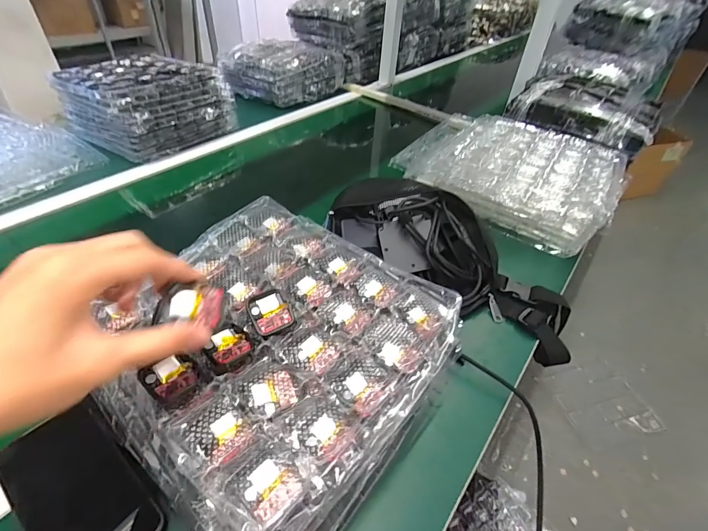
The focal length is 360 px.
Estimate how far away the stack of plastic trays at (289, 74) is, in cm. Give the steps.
Opposite edges: (218, 66), (345, 73)
Actual size ≈ 38.3 cm
Size in pixels = √((345 − 218)² + (73 − 66)²) = 127 px
Distance from the camera = focal length × actual size / size in pixels = 360 × 38.3 / 127 = 108.6 cm
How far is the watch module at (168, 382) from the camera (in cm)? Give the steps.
Opposite edges: (142, 386), (196, 363)
Actual size ≈ 4.6 cm
Size in pixels = √((196 − 142)² + (386 − 363)²) = 59 px
Distance from the camera = focal length × actual size / size in pixels = 360 × 4.6 / 59 = 28.1 cm
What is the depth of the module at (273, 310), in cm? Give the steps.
Opposite edges: (260, 294), (279, 333)
Actual size ≈ 4.2 cm
Size in pixels = √((279 − 260)² + (333 − 294)²) = 43 px
Distance from the camera = focal length × actual size / size in pixels = 360 × 4.2 / 43 = 35.2 cm
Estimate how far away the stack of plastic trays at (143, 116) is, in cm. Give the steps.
Opposite edges: (67, 123), (231, 90)
Actual size ≈ 38.7 cm
Size in pixels = √((231 − 67)² + (123 − 90)²) = 167 px
Distance from the camera = focal length × actual size / size in pixels = 360 × 38.7 / 167 = 83.4 cm
